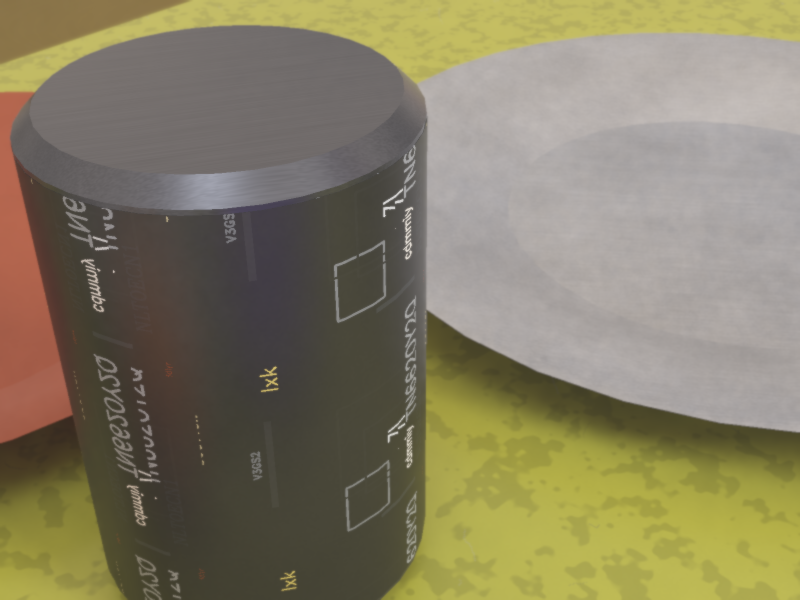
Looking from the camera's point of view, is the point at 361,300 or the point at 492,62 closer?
the point at 361,300

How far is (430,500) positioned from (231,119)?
0.12 metres

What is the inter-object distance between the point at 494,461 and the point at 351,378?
90mm

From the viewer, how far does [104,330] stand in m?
0.18

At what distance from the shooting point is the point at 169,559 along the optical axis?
213 millimetres

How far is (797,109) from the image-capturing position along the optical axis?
1.410ft

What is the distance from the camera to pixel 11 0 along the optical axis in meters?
2.58

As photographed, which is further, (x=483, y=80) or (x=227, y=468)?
(x=483, y=80)

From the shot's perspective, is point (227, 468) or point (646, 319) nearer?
point (227, 468)

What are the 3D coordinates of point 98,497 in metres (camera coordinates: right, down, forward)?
(-0.061, 0.040, 0.220)

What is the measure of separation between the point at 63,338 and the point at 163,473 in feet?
0.10

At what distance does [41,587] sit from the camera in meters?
0.24

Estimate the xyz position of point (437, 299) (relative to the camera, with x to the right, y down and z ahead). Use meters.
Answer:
(0.010, 0.000, 0.302)

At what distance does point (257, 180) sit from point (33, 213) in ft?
0.14

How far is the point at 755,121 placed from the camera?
1.406 ft

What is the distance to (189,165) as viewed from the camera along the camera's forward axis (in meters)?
0.17

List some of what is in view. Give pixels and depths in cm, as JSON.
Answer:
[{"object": "can", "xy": [239, 306], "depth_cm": 17.7}]

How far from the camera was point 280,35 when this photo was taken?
217mm
